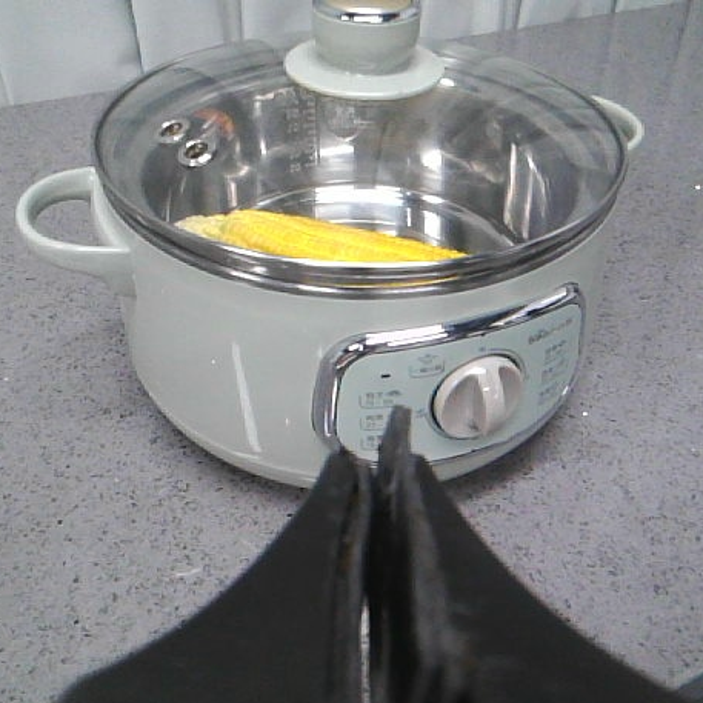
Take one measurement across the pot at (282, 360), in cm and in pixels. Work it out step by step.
Physical span: about 23.8 cm
Edge pixels: (99, 121), (579, 361)
Apparent span = sqrt((579 - 99)^2 + (361 - 121)^2) = 537 px
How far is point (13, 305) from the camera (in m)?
0.459
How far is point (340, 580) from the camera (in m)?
0.079
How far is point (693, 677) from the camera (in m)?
0.300
